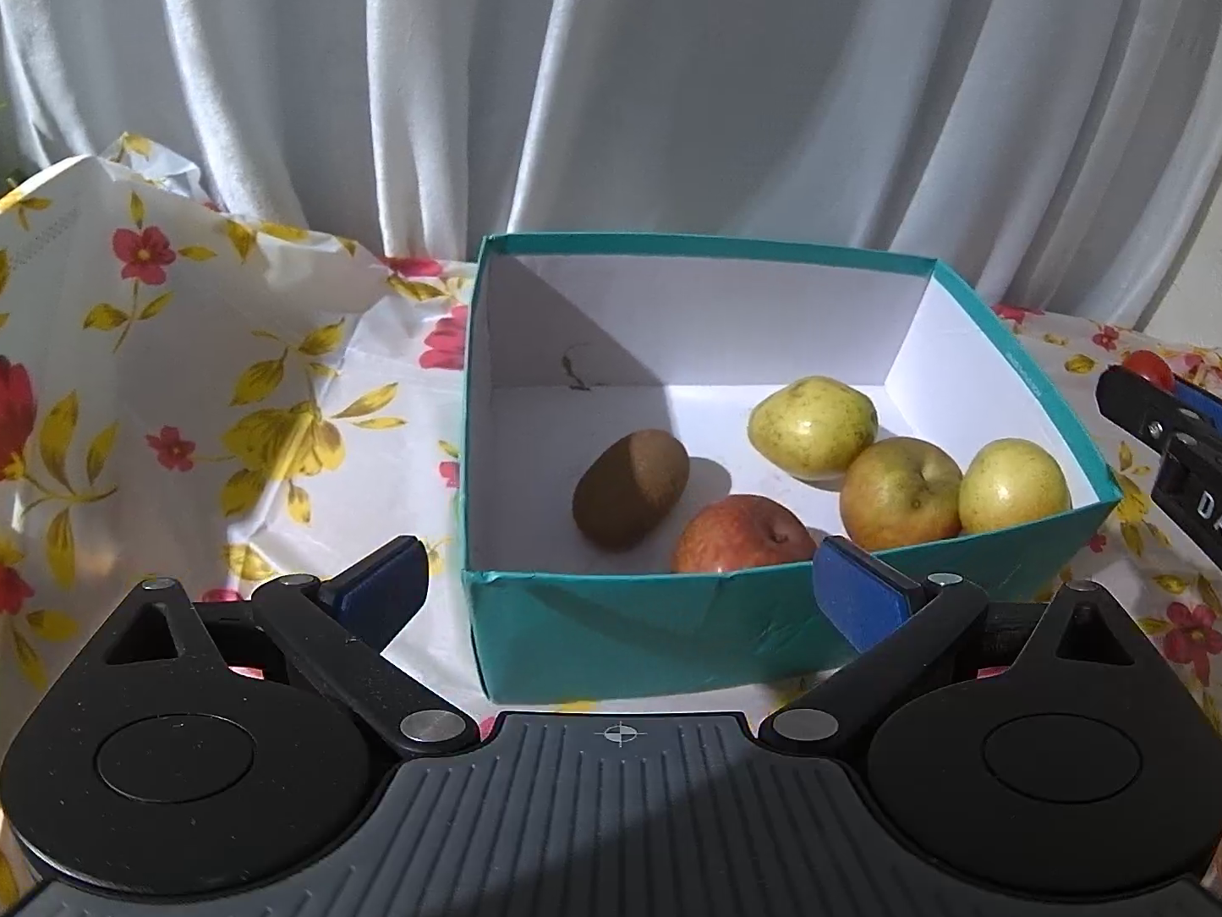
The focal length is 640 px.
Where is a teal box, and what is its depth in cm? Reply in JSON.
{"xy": [595, 337], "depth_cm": 37.6}
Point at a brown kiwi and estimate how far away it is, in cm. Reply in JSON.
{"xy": [632, 485], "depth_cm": 29.7}
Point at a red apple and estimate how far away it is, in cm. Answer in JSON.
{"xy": [741, 531], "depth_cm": 25.6}
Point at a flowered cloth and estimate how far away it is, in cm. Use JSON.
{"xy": [200, 393], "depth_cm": 31.9}
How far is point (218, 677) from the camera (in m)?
0.062
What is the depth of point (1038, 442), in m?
0.282
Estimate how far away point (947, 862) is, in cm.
3.9
